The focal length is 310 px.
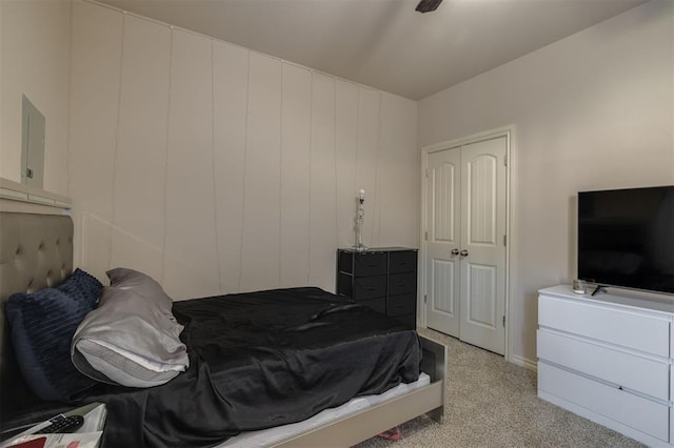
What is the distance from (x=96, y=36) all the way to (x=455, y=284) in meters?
3.76

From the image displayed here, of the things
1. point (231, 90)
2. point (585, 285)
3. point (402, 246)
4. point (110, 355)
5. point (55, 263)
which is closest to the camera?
point (110, 355)

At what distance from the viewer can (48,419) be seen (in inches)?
38.6

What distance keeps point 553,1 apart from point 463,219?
186 cm

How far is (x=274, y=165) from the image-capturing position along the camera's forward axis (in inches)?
114

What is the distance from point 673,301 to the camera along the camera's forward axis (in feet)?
6.28

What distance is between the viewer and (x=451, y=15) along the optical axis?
2.20m

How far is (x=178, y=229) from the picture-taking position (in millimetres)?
2465

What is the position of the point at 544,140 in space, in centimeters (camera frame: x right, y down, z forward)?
(175, -71, 258)

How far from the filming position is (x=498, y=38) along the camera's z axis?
8.13 feet

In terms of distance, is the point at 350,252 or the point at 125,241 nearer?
the point at 125,241

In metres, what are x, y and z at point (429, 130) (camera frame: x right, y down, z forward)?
(1.10, -1.12, 3.67)

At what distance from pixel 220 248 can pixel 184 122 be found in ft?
3.52

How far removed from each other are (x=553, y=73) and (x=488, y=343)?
247 cm

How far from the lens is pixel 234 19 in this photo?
232 cm

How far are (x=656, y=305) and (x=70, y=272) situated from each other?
350 cm

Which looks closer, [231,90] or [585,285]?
[585,285]

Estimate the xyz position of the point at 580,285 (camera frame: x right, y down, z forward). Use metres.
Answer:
(1.67, 0.42, 2.10)

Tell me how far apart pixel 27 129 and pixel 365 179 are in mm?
2703

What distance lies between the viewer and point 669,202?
1.81 meters

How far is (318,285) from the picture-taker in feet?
10.4

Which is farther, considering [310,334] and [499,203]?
[499,203]

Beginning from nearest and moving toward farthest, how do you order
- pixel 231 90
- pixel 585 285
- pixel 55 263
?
1. pixel 55 263
2. pixel 585 285
3. pixel 231 90
